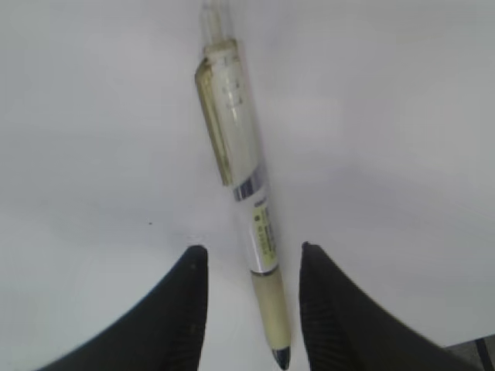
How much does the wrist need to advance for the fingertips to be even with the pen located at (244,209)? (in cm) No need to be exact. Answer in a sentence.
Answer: Depth-wise, along the approach, the pen located at (244,209) lies in front of the fingers by 2 cm.
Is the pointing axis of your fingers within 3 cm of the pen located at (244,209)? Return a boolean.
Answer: true
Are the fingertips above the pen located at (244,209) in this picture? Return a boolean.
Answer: False.
